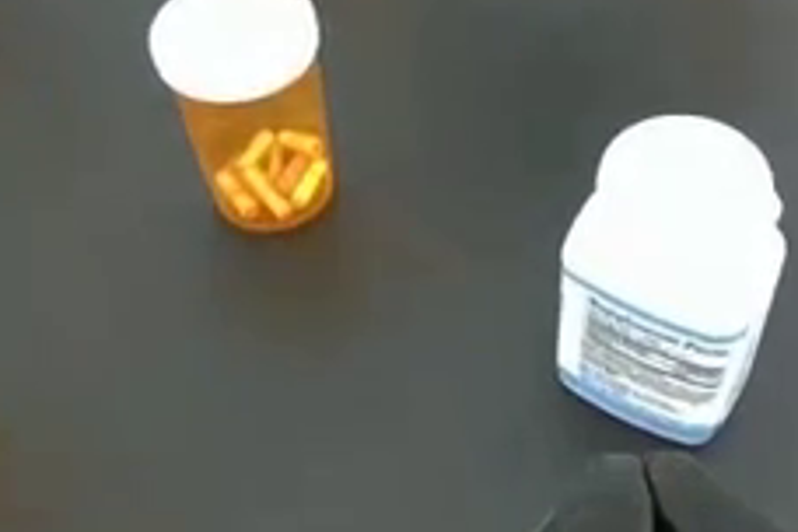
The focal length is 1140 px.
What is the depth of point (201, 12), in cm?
31.1
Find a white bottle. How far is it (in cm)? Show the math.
Location: (673, 257)
Edges: (569, 241), (769, 305)
Size in the image = sqrt((769 - 569)^2 + (305 - 241)^2) = 210 px
Actual size: about 4.9 cm
Depth = focal length * actual size / size in the image = 1140 * 4.9 / 210 = 26.6 cm
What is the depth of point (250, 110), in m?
0.305
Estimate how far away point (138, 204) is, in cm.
35.9
